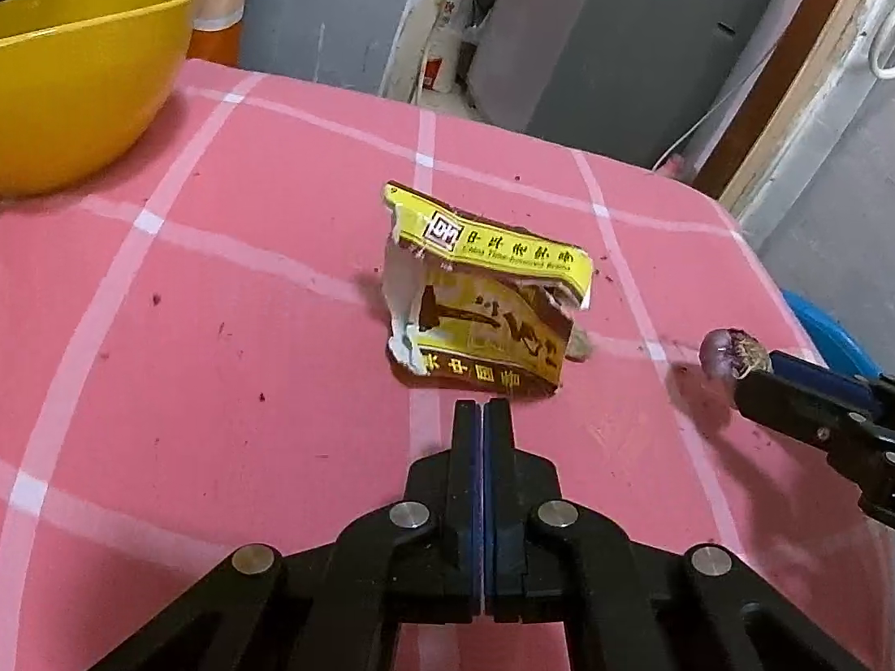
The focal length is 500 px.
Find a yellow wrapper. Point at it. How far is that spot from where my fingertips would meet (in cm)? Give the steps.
Where the fingertips would meet: at (472, 416), depth: about 13.1 cm
Yellow wrapper: at (482, 298), depth: about 14.5 cm
Forward = object depth - fingertip depth = 14.5 - 13.1 = 1.4 cm
Right of the fingertips: about 0.3 cm
Down from the fingertips: about -3.1 cm
Distance = sqrt(forward^2 + right^2 + down^2) = sqrt(1.4^2 + 0.3^2 + (-3.1)^2) = 3.4 cm
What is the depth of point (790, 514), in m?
0.157
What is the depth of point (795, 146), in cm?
80.2
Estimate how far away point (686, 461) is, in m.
0.165
